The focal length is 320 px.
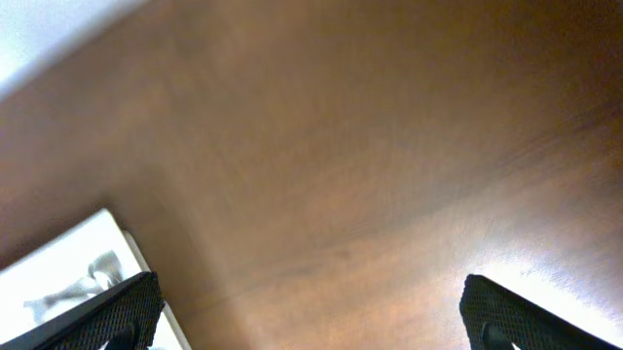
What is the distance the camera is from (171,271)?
0.41 metres

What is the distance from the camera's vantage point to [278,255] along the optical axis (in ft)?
1.27

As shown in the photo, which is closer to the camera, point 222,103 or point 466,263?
point 466,263

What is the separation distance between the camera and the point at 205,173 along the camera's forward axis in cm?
39.7

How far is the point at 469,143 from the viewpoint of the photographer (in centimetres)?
34.8

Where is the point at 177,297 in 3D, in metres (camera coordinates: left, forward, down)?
(0.171, 0.410, 0.163)

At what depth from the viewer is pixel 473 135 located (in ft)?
1.14

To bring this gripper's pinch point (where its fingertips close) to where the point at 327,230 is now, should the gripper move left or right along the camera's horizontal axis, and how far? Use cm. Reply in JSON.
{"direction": "right", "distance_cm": 2.3}

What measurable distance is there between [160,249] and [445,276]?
355mm

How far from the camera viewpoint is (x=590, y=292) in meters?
0.34

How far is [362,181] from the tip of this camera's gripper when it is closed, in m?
0.28

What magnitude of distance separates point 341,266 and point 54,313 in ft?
1.34

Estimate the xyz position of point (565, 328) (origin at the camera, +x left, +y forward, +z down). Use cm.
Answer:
(-5.1, 6.2, 3.1)

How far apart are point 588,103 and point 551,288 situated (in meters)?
0.20

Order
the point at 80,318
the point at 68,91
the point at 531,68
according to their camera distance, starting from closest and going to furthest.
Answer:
the point at 80,318
the point at 531,68
the point at 68,91

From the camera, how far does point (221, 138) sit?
15.45 inches

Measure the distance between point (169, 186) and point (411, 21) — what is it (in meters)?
0.35

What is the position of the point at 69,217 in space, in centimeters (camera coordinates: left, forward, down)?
(32.9, 43.1, 6.0)

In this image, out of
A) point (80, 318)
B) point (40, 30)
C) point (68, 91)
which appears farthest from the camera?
point (68, 91)

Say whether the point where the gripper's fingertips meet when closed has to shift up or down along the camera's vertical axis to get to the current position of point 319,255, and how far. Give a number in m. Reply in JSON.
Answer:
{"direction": "down", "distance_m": 0.063}

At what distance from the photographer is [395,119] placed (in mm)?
359

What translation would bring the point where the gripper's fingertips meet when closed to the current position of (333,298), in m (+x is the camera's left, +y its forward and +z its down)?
(-0.030, 0.284, 0.116)

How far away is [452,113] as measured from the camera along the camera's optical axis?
0.35 meters

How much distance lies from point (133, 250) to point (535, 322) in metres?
0.43

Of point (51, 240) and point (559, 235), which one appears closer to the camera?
point (559, 235)

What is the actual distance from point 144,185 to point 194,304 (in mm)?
169

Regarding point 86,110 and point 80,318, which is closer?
point 80,318
